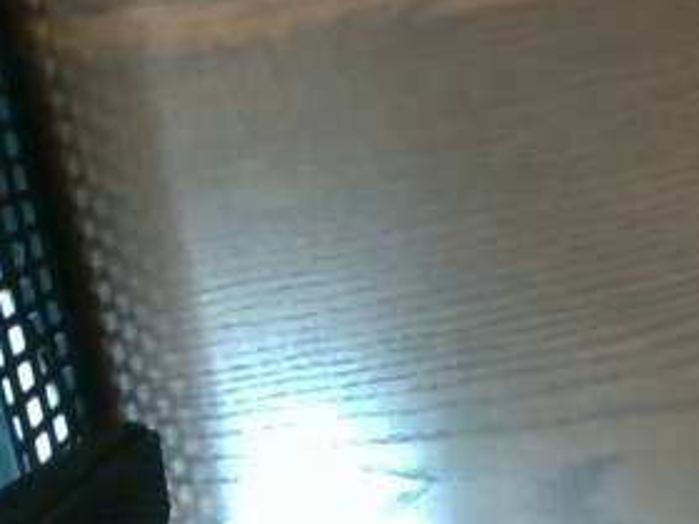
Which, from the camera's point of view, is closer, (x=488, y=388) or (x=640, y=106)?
(x=640, y=106)

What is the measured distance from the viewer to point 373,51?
0.293m

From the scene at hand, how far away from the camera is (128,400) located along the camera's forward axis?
33.4 cm

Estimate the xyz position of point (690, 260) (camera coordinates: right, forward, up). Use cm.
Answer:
(13.1, 29.8, 0.0)

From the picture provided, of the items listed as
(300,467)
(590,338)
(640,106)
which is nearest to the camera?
(640,106)

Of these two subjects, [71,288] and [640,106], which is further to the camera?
[71,288]

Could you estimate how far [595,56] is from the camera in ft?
0.934

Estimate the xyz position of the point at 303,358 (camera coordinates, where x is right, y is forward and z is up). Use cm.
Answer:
(-1.7, 32.3, -3.7)

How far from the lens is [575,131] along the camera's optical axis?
0.292m

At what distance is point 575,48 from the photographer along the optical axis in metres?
0.285

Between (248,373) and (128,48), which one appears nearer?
(128,48)

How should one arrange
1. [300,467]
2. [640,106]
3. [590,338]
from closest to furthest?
1. [640,106]
2. [590,338]
3. [300,467]

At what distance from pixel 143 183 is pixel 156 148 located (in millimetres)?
14

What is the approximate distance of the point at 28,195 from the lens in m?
0.296

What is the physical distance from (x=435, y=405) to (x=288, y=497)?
0.231ft

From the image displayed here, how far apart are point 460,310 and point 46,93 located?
17.4 cm

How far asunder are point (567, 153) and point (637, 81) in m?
0.037

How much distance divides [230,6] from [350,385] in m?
0.150

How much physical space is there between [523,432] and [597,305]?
59 millimetres

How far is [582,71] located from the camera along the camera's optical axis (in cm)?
28.6

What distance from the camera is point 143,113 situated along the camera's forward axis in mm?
307

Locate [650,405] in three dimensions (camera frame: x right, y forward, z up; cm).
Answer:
(11.9, 31.3, -5.7)

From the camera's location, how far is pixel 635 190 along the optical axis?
294 millimetres
